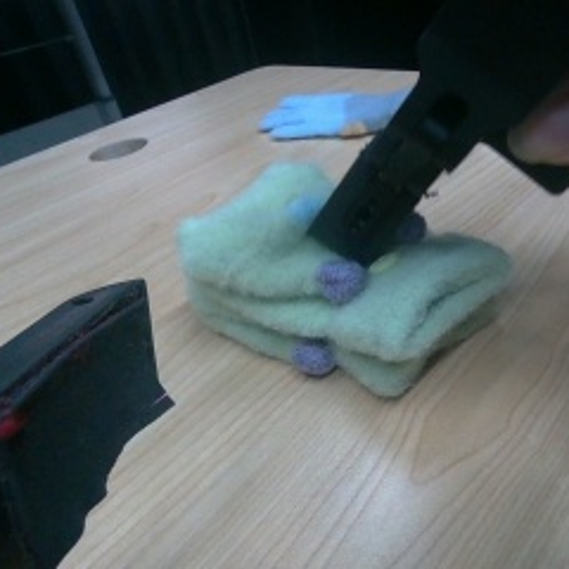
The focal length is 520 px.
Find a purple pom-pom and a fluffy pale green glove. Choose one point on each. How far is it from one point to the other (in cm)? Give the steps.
Purple pom-pom: at (340, 273), depth ≈ 16.7 cm
Fluffy pale green glove: at (318, 314), depth ≈ 17.3 cm
Offset in the image plane ≈ 1.5 cm
Depth offset = 17.3 - 16.7 = 0.6 cm
Straight-line distance = √(offset in the image plane² + depth offset²) = √(1.5² + 0.6²) = 1.6 cm
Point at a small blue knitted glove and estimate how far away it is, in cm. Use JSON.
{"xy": [342, 114], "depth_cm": 39.5}
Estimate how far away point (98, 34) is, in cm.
132.7
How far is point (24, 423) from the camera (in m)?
0.060
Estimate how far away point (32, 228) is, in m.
0.330
